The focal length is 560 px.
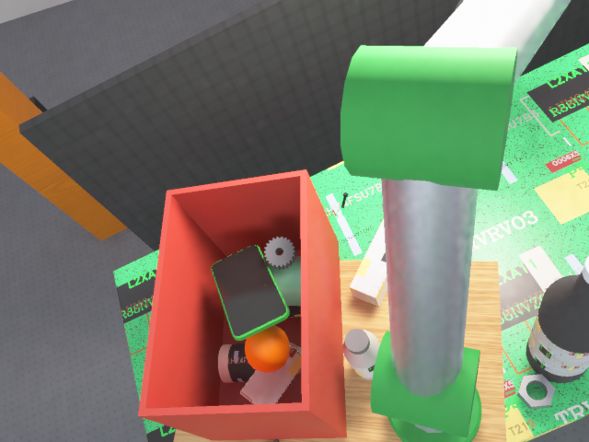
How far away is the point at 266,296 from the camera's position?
0.712 m

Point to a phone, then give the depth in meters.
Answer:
[248,293], 0.727 meters

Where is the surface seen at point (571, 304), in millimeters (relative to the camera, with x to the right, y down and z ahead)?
(273, 82, 559)

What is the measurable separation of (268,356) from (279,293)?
80 millimetres

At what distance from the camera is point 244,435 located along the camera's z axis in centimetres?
75.8

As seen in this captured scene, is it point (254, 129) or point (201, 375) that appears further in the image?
point (254, 129)

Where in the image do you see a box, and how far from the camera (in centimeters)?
[272, 381], 74.6 centimeters

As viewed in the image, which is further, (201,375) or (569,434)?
(569,434)

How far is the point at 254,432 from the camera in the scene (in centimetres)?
73.3

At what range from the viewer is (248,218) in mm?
825

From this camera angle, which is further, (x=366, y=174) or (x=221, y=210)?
(x=221, y=210)

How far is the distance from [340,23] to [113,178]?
518 mm

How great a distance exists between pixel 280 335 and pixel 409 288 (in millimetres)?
287

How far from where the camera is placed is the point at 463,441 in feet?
2.299

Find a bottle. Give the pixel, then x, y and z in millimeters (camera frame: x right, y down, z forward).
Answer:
(577, 319), at (280, 98, 563)

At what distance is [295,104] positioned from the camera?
1099 millimetres

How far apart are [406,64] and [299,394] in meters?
0.579

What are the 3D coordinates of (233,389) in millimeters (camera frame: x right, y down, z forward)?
(-93, 255, 840)

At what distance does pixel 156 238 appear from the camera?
4.235 feet

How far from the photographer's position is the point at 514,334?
2.554ft

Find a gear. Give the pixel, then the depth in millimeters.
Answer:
(277, 247), 752 millimeters
